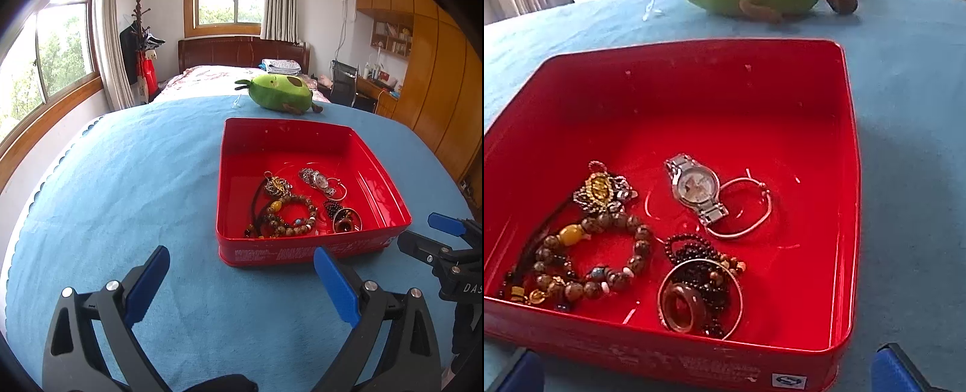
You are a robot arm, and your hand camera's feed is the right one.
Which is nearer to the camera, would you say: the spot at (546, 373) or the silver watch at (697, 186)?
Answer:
Going with the spot at (546, 373).
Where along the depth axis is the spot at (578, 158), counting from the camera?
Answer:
33 cm.
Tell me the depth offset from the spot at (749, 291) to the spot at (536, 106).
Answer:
About 9 cm further away.
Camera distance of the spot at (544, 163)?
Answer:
It's 33 cm away.
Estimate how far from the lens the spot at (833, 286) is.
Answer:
Roughly 22 cm from the viewpoint.
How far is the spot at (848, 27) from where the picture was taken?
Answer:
Its depth is about 43 cm.
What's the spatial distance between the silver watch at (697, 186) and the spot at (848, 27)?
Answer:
Around 30 cm, point to point.
